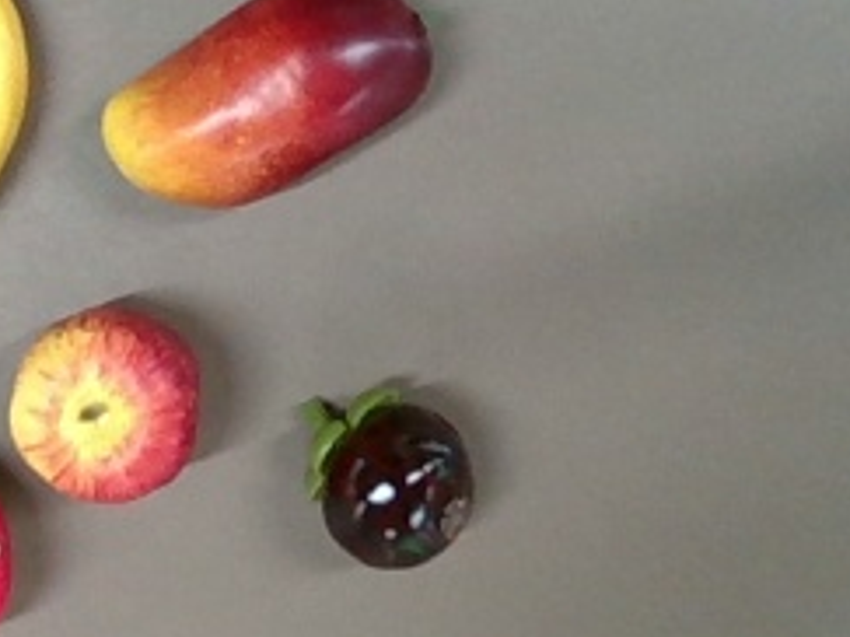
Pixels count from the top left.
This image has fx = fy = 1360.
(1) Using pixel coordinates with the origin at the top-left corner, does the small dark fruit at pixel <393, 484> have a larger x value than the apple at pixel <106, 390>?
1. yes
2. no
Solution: 1.
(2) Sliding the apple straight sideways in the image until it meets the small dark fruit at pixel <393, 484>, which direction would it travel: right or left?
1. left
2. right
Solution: 2.
